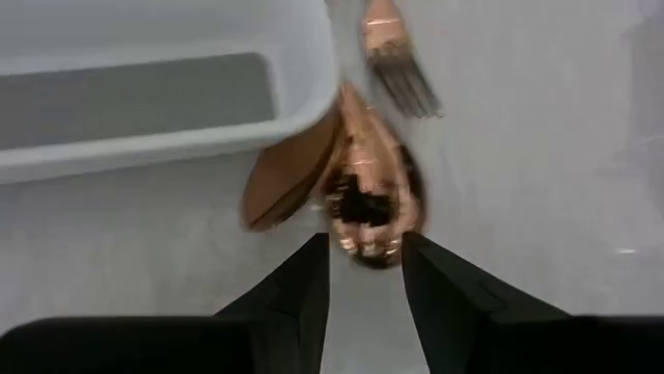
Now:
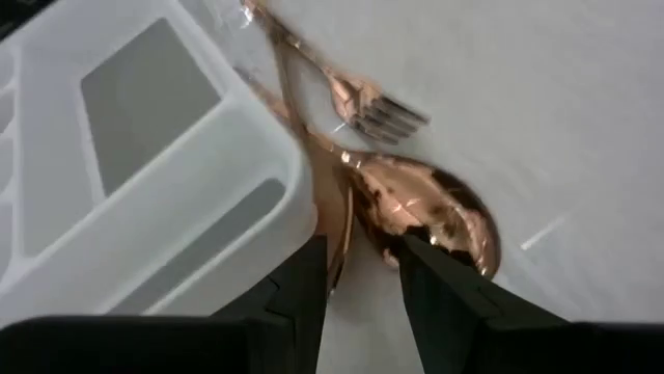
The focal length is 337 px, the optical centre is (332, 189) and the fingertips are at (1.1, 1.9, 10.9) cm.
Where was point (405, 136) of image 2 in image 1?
[409, 111]
